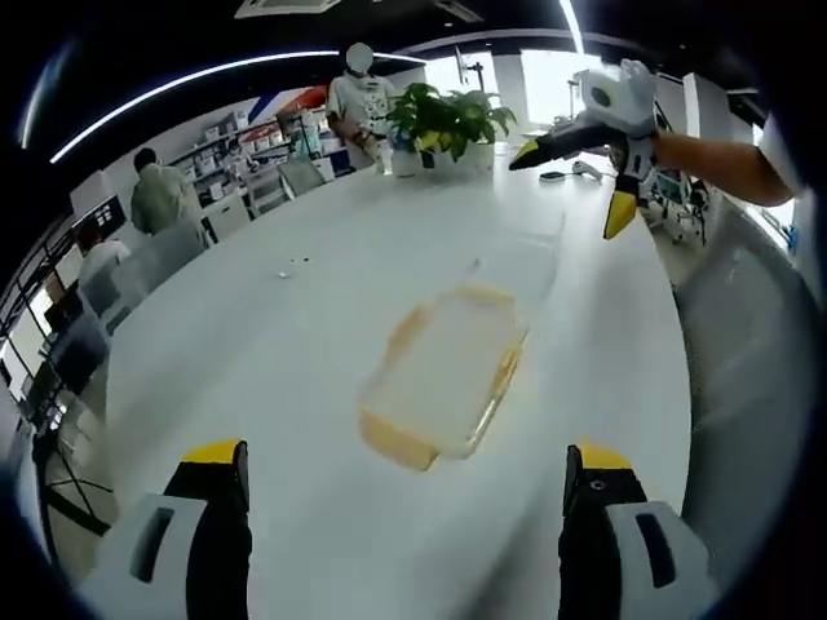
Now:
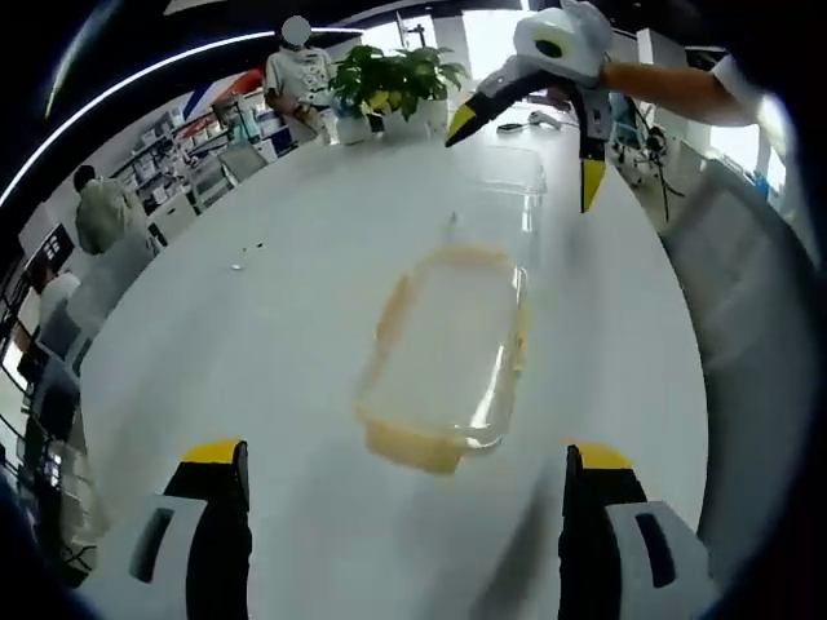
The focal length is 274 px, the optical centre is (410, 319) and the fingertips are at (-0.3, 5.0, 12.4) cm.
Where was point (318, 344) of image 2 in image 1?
[338, 350]
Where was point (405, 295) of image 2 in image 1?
[418, 320]
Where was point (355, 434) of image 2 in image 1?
[356, 431]
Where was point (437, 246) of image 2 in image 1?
[457, 283]
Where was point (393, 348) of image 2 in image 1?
[399, 361]
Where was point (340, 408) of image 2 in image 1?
[346, 408]
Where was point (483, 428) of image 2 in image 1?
[464, 437]
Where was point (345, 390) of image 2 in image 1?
[352, 393]
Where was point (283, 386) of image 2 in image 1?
[301, 383]
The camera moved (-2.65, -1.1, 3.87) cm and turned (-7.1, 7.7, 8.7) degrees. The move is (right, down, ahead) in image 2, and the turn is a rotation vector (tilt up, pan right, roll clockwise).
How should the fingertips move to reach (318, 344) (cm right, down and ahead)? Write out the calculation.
Same point in image 1: (338, 350)
Lens distortion: too large to triangulate
Estimated depth: about 23.3 cm
Right of the camera: about -8.1 cm
Down from the camera: about 2.2 cm
From the fingertips = (right, down, depth) - fingertips = (-8.1, 2.2, 23.3) - (-0.3, 5.0, 12.4) = (-7.8, -2.8, 10.9) cm
Between the fingers? no
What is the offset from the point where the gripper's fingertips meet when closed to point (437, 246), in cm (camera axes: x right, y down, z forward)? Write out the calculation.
Same point in image 1: (457, 283)
Lens distortion: small
Corrected for the turn = (457, 283) rotated by (7.1, -7.7, -8.7) degrees = (412, 244)
Parallax in x = 412 - 437 = -25 px
Pixels from centre = 412 - 410 = 2 px
Depth = (focal length * move right - pixels from centre * move ahead) / parallax = (274 * (-2.65) - 2 * 3.87) / (-25) = (-726.1 - 7.74) / (-25) = -733.84 / (-25) = 29.4 cm
Right of the camera: about 3.0 cm
Down from the camera: about -8.1 cm
From the fingertips = (right, down, depth) - fingertips = (3.0, -8.1, 29.4) - (-0.3, 5.0, 12.4) = (3.3, -13.1, 17.0) cm
Between the fingers? no
